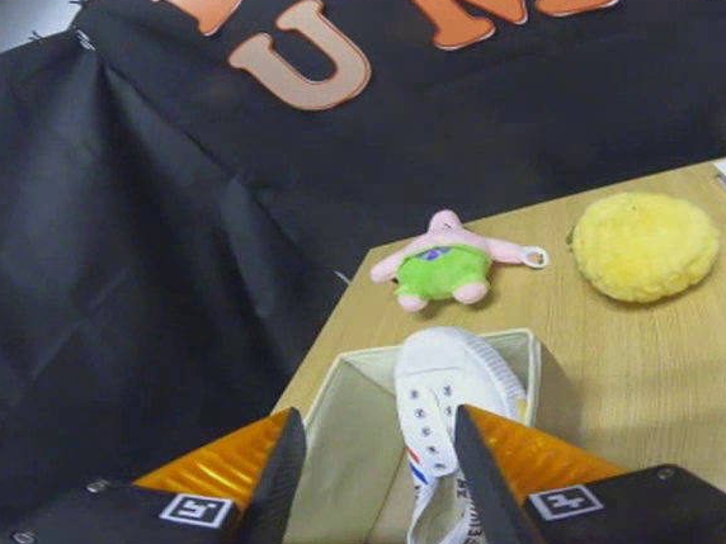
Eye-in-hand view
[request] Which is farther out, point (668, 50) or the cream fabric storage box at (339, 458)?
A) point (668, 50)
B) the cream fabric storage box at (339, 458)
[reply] A
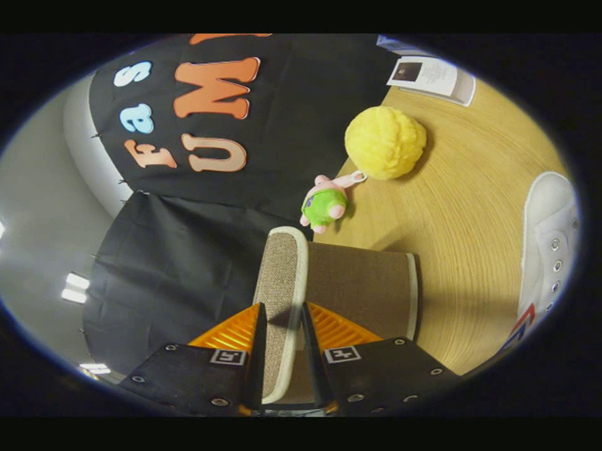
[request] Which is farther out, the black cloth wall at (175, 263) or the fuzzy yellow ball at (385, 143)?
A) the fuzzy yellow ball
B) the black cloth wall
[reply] B
